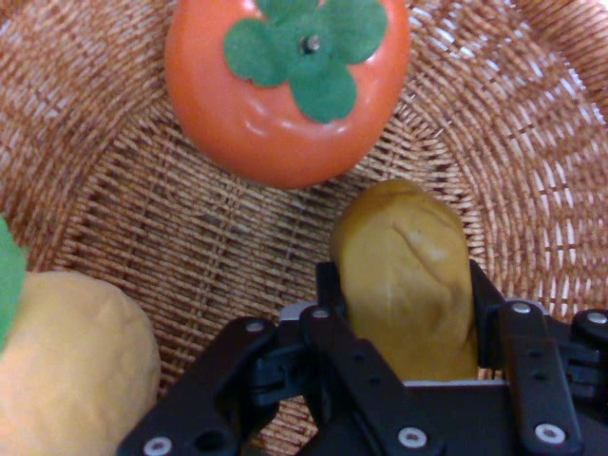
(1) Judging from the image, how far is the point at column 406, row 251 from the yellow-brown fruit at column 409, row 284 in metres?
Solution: 0.010 m
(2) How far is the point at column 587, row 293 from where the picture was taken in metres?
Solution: 0.220 m
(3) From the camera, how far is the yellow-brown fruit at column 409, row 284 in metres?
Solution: 0.168 m
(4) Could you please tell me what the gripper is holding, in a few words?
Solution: A yellow-brown, rounded object
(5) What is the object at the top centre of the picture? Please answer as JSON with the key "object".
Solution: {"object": "orange-red, persimmon-like fruit with a green leafy top"}
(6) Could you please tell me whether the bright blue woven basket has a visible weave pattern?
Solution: The woven basket does have a visible weave pattern, but it is brown rather than bright blue.
